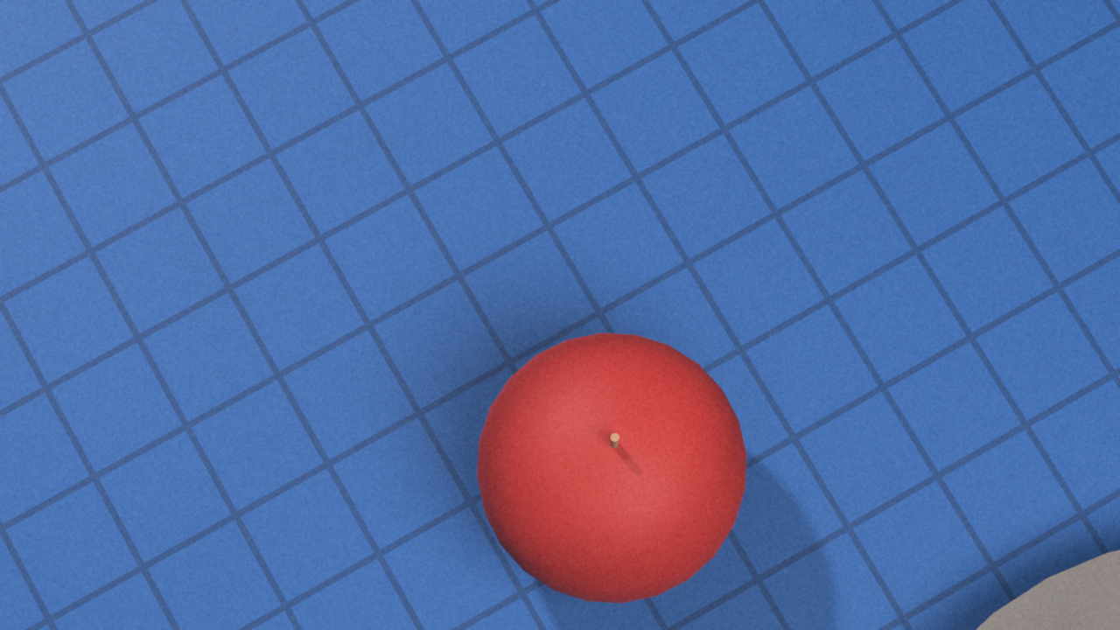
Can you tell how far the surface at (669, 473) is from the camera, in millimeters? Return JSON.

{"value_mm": 773}

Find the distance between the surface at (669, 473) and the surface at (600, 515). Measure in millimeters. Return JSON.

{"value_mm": 24}

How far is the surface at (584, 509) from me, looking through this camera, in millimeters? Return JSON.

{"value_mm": 771}

